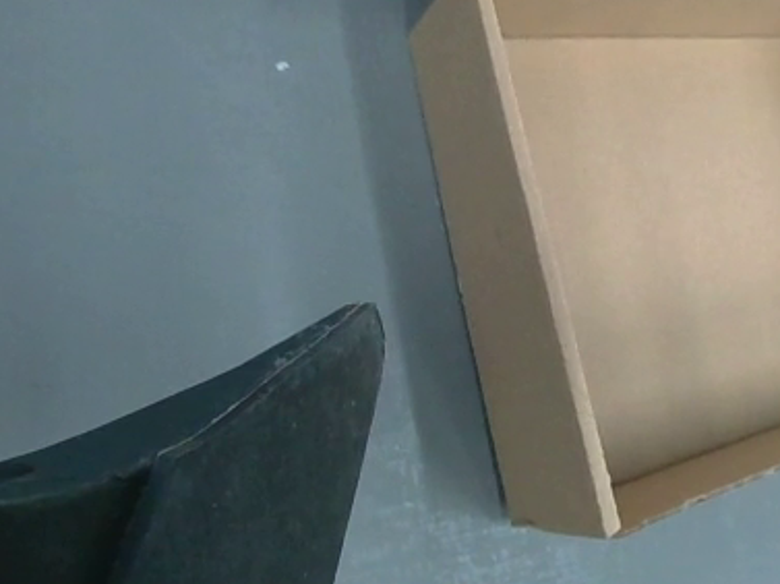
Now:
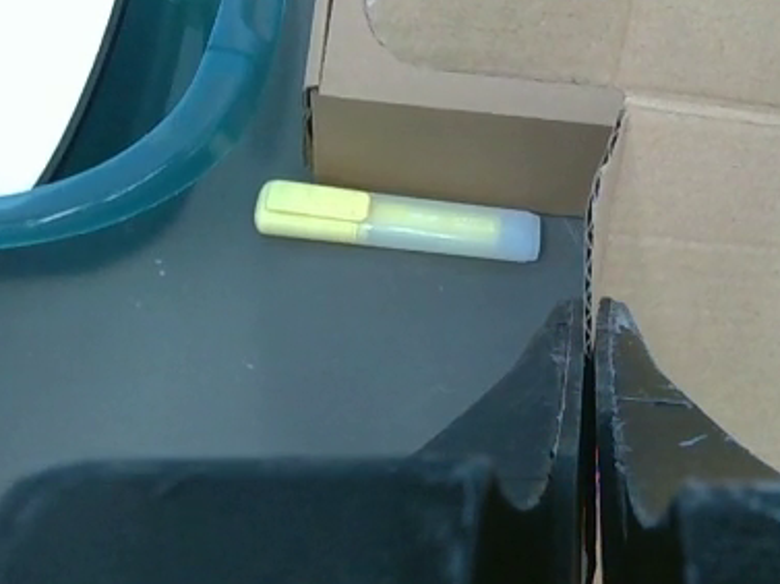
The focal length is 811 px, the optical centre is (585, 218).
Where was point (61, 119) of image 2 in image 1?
out of view
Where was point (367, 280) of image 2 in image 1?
out of view
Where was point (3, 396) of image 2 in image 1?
out of view
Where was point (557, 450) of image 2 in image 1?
on the gripper
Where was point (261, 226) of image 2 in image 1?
out of view
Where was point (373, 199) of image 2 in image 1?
out of view
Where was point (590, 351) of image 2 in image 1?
on the gripper
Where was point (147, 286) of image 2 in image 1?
out of view
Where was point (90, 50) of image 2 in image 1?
out of view
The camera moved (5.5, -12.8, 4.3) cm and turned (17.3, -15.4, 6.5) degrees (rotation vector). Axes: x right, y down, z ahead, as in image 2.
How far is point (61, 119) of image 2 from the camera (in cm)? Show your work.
Same point in image 1: out of view, so can't triangulate
Depth by eye ≈ 27.9 cm
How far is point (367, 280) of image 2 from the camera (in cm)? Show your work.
Same point in image 1: out of view, so can't triangulate
Depth by eye ≈ 33.7 cm
